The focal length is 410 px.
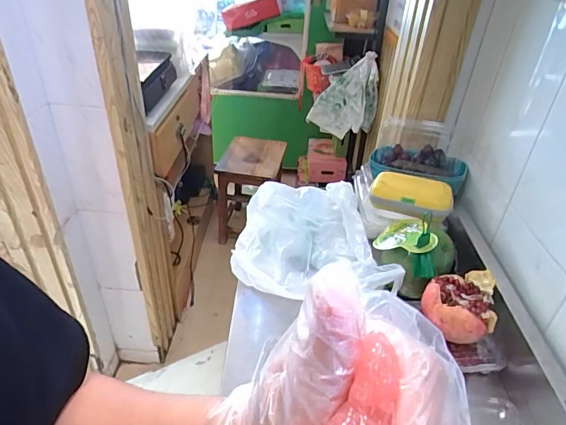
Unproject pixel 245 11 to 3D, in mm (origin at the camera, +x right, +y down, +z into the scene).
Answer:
(-204, -1106, 2246)

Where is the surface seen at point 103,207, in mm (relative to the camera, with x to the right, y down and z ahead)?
(-494, -14, 1122)

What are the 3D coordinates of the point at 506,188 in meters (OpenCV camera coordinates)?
(0.435, -0.047, 0.792)

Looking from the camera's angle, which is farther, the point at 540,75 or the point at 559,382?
the point at 540,75

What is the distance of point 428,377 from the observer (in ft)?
0.412

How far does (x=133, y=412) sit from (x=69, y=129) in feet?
3.027

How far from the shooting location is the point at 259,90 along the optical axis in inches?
91.80

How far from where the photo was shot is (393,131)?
2.837ft

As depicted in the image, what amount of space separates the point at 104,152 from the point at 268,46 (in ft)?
5.773

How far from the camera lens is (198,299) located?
6.709 ft

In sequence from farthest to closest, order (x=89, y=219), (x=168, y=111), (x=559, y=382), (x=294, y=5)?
(x=294, y=5) → (x=168, y=111) → (x=89, y=219) → (x=559, y=382)

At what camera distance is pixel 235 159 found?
188.5 centimetres

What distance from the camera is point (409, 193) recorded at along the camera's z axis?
2.515 feet

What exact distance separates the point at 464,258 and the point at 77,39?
923 mm

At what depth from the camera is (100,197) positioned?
110.5 cm

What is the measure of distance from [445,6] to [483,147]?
290mm

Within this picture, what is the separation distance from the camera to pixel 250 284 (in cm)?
74.6

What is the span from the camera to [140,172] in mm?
1134

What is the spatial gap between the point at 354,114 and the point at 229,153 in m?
0.599

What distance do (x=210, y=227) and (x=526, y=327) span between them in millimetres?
1641

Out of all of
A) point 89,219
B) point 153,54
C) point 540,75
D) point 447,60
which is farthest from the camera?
point 153,54

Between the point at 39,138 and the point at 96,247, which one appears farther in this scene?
the point at 96,247

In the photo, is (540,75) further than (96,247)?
No
